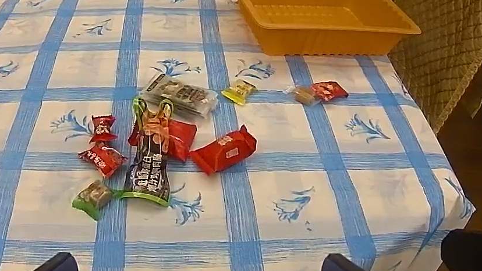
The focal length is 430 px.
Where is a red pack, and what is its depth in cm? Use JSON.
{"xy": [235, 146], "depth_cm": 45.3}
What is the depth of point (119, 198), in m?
0.425
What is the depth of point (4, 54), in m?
0.596
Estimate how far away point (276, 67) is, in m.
0.607
